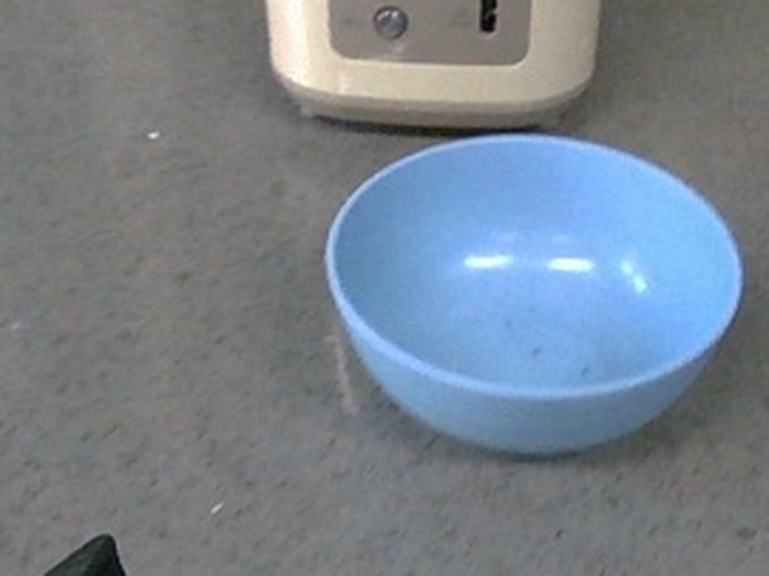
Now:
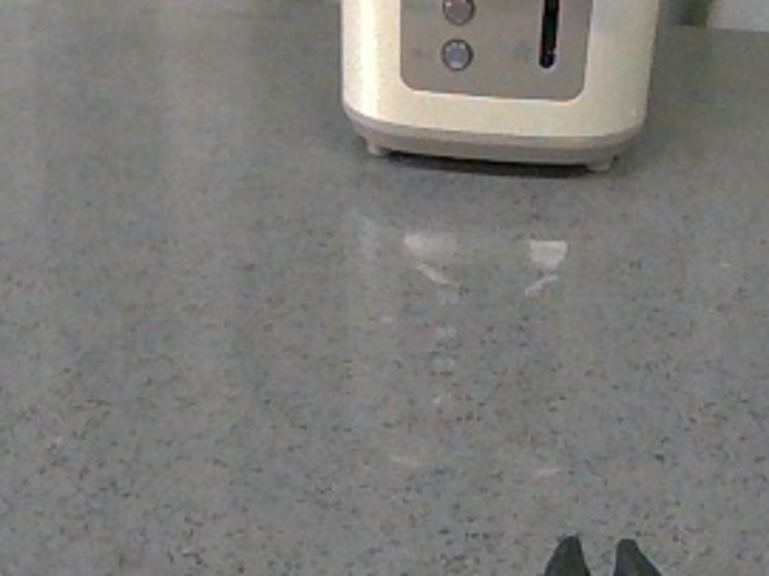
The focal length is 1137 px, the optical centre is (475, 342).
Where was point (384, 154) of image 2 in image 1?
[319, 119]
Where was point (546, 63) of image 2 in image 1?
[487, 29]
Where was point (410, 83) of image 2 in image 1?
[341, 51]
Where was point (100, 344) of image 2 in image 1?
[33, 386]
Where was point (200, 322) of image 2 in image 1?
[135, 350]
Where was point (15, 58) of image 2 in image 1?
out of view
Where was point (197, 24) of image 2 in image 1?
out of view
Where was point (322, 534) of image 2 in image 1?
out of view
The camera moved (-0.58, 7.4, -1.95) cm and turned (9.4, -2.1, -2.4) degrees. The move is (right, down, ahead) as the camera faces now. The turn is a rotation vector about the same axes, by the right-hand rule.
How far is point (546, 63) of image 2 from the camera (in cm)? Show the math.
In image 1: (487, 29)
Lens distortion: small
Without the rotation = (487, 29) rotated by (-9.4, 2.1, 2.4) degrees = (537, 224)
Shift in y = 224 - 63 = 161 px
Pixels from centre = 224 - 342 = -118 px
Depth = (focal length · move down - pixels from centre · move ahead) / shift = (1137 · 7.4 - (-118) · (-1.95)) / 161 = (8413.8 - 230.1) / 161 = 8183.7 / 161 = 50.8 cm
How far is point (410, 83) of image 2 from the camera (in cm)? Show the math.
In image 1: (341, 51)
Lens distortion: small
Without the rotation = (341, 51) rotated by (-9.4, 2.1, 2.4) degrees = (394, 240)
Shift in y = 240 - 83 = 157 px
Pixels from centre = 240 - 342 = -102 px
Depth = (focal length · move down - pixels from centre · move ahead) / shift = (1137 · 7.4 - (-102) · (-1.95)) / 157 = (8413.8 - 198.9) / 157 = 8214.9 / 157 = 52.3 cm
